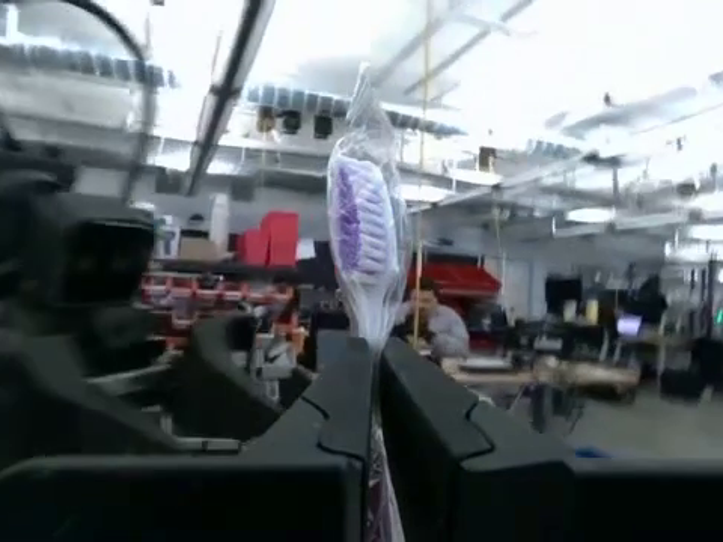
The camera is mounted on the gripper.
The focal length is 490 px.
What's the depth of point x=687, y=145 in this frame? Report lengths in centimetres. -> 467.1cm.
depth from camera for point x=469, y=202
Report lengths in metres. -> 5.172m.
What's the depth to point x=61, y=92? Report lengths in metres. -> 3.783m.
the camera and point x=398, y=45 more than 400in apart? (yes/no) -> No.
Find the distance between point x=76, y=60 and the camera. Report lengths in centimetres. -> 372.2cm.
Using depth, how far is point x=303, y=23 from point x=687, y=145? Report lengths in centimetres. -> 366.5cm.
